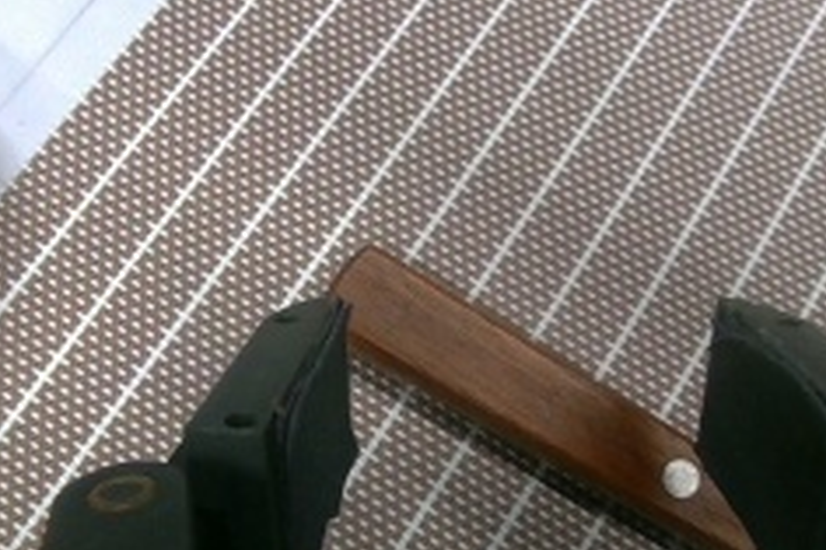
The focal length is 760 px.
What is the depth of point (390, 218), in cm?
13.2
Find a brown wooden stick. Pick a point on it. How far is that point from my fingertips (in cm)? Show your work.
Where the fingertips would meet: at (527, 397), depth ≈ 11.2 cm
Brown wooden stick: at (425, 334), depth ≈ 11.9 cm
Ahead = object depth - fingertip depth = 11.9 - 11.2 = 0.7 cm
Right of the fingertips ≈ -1.5 cm
Down from the fingertips ≈ -0.9 cm
Distance = √(ahead² + right² + down²) = √(0.7² + (-1.5)² + (-0.9)²) = 1.9 cm
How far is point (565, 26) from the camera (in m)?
0.141
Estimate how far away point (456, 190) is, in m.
0.134
